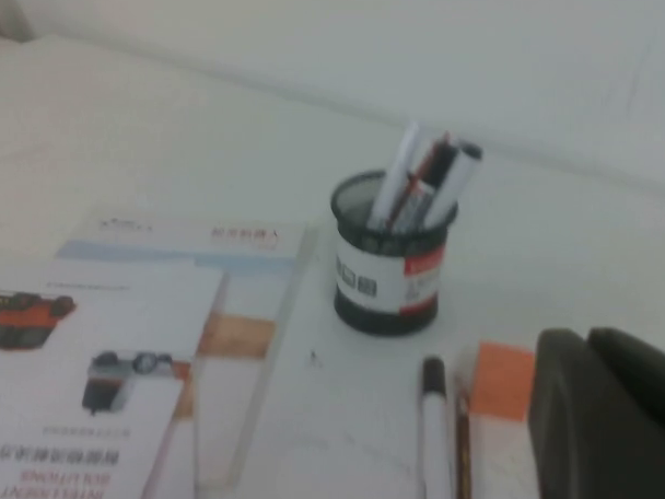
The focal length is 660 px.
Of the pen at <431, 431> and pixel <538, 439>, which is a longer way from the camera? pen at <431, 431>
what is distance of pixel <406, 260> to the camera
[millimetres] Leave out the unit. 463
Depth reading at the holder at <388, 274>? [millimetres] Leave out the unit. 470
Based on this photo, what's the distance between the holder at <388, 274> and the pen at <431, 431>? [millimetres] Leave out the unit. 111
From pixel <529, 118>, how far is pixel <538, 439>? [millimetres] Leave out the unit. 650
